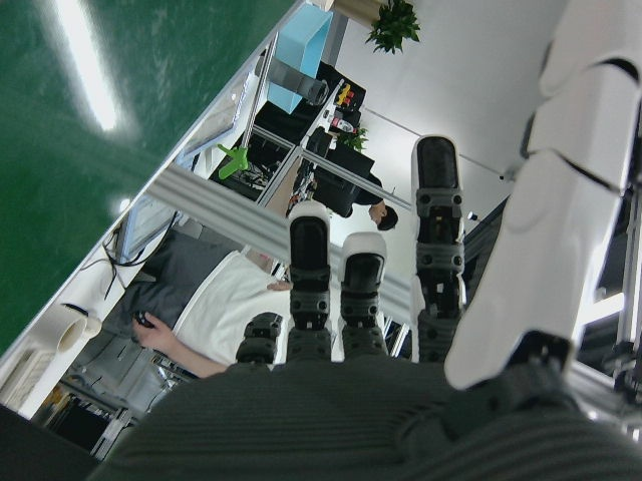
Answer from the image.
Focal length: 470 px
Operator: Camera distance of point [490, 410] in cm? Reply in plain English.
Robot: Roughly 7.3 cm.
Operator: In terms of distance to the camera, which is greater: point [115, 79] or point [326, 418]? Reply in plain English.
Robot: The farther one is point [115, 79].
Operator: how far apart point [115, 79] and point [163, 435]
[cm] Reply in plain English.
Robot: Straight line: 33.3 cm.
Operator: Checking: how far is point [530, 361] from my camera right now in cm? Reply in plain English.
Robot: It's roughly 7.8 cm from the lens.
